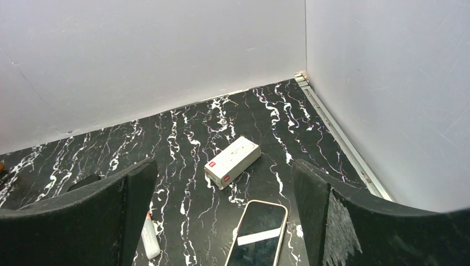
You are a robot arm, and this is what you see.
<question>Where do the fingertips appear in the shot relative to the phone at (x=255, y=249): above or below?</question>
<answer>Above.</answer>
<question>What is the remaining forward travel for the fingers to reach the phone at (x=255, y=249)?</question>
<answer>2.3 cm.</answer>
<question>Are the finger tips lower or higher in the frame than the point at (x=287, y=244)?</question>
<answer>Higher.</answer>
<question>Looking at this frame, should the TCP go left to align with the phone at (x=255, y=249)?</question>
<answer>No.</answer>
